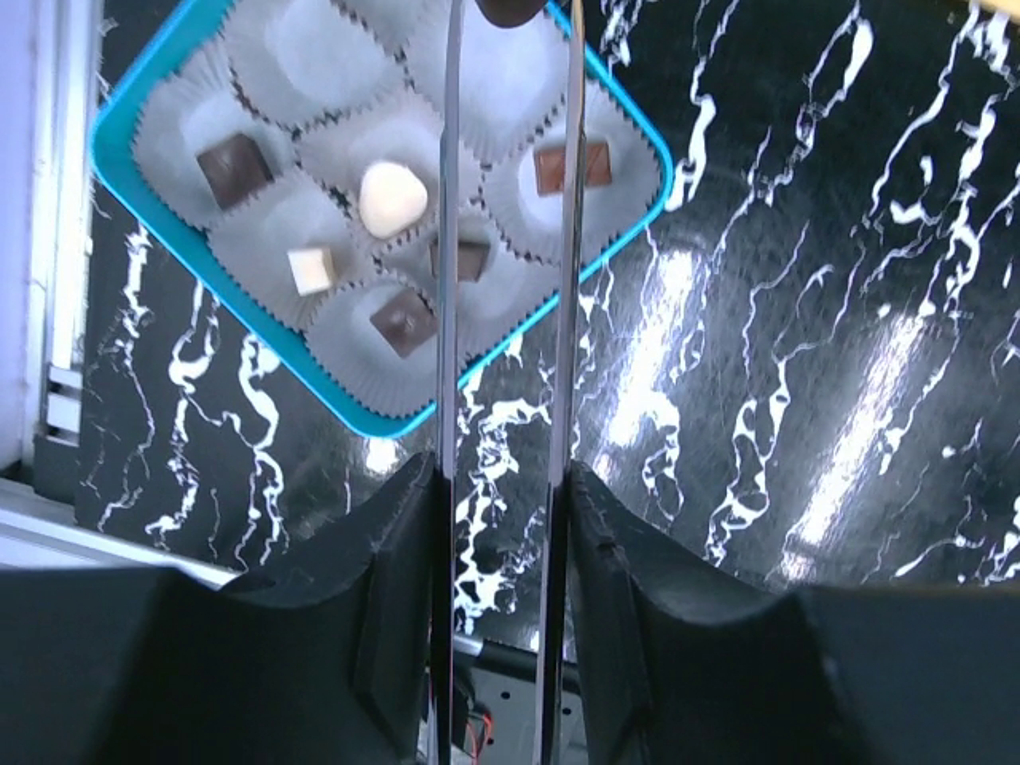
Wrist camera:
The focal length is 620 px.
Q1. If this image were rotated a full 360 degrees, on which side of the dark brown cube near (235,168) would the pale cream round be, right or left?
A1. Right

Q2. Which half of the photo, right or left, would you crop off to get rid of the dark brown cube near (235,168)?
A2. Left

